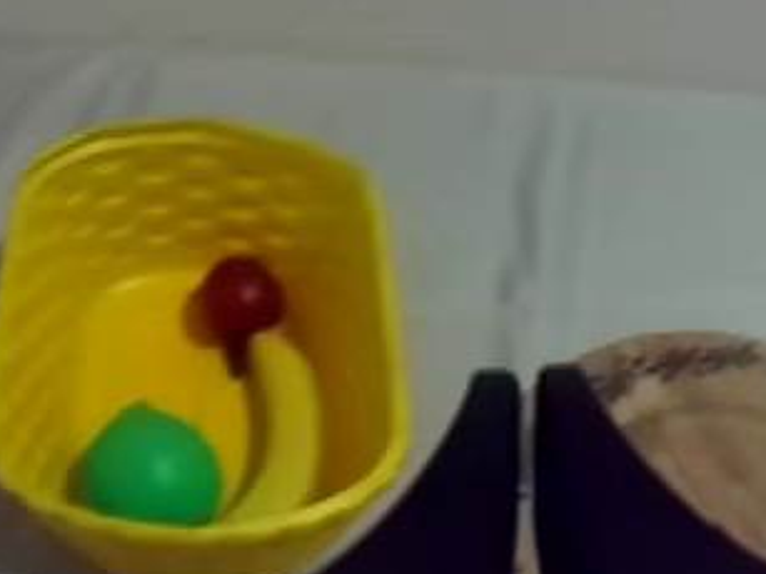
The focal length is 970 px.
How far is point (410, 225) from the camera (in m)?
0.66
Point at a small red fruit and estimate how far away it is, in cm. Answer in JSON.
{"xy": [245, 295], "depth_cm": 53.1}
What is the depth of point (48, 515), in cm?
34.4
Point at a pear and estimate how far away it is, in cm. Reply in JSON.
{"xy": [148, 462], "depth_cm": 42.2}
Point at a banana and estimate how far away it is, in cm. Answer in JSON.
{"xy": [283, 430], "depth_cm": 49.8}
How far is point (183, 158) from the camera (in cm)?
52.8
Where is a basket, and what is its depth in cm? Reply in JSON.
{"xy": [180, 153], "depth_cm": 52.6}
